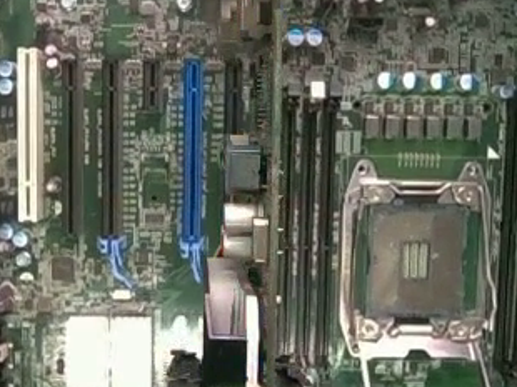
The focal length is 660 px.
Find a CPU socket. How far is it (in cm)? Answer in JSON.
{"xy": [416, 236], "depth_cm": 33.6}
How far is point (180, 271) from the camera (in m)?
0.339
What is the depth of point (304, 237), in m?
0.336
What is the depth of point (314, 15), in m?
0.326
